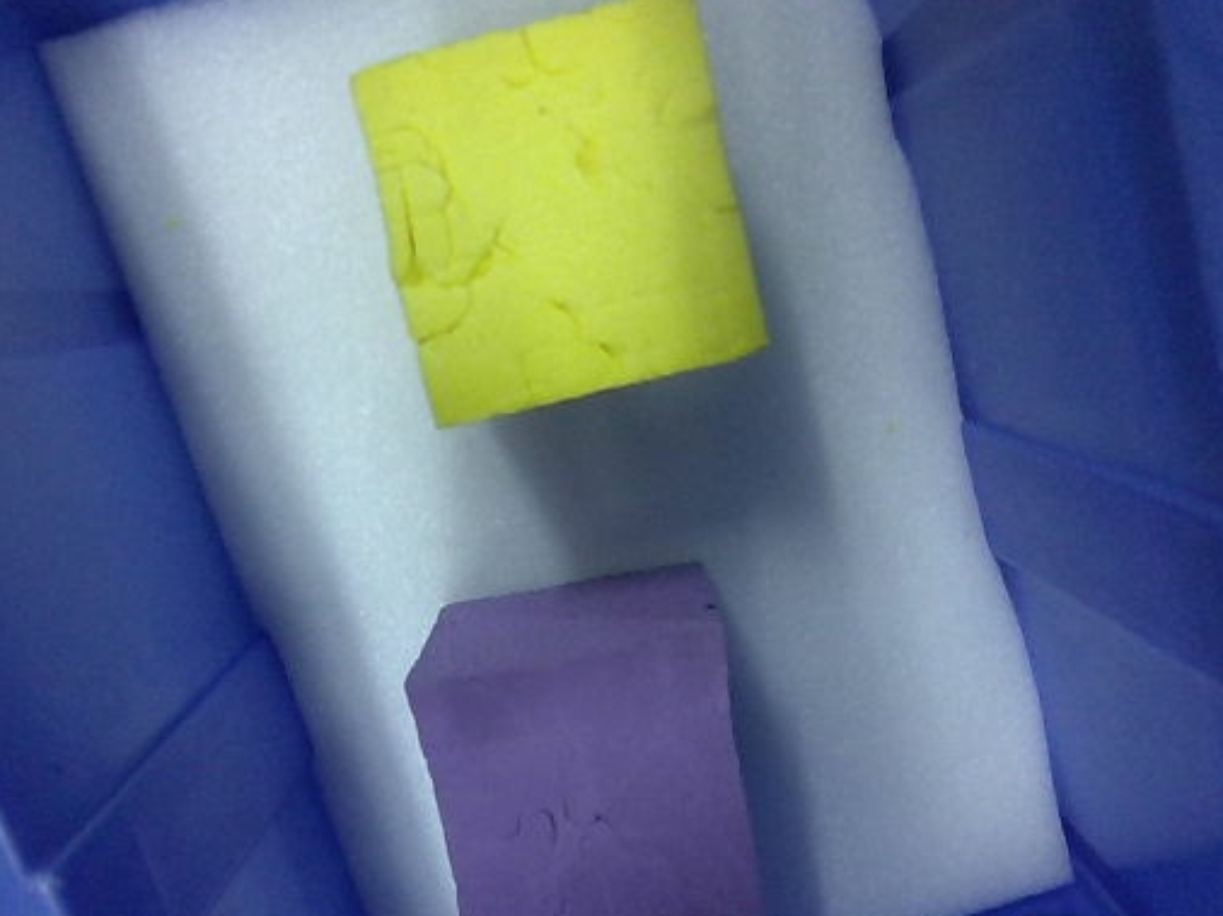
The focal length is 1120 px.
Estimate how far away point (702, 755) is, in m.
0.211
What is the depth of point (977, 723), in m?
0.267
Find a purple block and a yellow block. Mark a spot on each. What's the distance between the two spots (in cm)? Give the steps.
Purple block: pixel (569, 704), depth ≈ 21.0 cm
Yellow block: pixel (569, 250), depth ≈ 19.8 cm
Offset across the image ≈ 8.2 cm
Depth offset = 21.0 - 19.8 = 1.2 cm
Distance = √(offset across the image² + depth offset²) = √(8.2² + 1.2²) = 8.3 cm
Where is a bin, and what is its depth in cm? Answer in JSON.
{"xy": [10, 545], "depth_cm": 18.5}
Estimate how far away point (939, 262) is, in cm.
24.0
